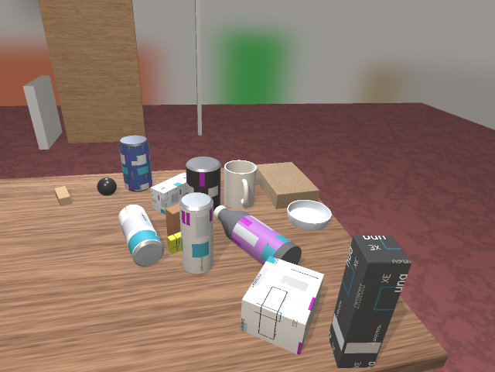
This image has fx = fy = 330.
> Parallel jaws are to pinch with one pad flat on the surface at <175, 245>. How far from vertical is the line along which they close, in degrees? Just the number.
90
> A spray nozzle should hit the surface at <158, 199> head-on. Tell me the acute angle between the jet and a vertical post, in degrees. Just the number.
90
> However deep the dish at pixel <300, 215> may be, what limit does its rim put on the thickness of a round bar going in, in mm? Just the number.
90
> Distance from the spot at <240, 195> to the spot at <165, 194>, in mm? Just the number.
162
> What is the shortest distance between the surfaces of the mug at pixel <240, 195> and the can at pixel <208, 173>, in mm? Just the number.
13
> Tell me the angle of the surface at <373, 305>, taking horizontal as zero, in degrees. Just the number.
90
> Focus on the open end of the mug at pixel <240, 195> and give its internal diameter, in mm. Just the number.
67
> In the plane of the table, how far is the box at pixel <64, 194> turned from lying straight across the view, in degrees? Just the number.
54
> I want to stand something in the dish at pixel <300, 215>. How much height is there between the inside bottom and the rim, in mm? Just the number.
17
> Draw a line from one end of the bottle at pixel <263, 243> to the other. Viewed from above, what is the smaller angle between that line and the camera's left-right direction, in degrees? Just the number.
49
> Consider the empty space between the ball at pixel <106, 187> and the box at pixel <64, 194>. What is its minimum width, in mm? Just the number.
57
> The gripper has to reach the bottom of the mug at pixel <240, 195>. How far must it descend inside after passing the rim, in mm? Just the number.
86
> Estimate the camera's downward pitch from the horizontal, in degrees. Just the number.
28
